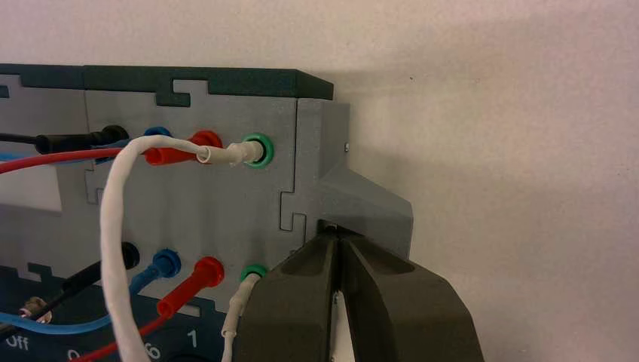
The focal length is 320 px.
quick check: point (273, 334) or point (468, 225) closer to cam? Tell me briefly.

Closer: point (273, 334)

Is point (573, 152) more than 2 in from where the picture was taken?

Yep

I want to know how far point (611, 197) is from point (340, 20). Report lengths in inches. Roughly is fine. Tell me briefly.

It's about 5 in.

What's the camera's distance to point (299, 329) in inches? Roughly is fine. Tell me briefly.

I'd estimate 3 in.

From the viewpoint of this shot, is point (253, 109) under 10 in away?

Yep

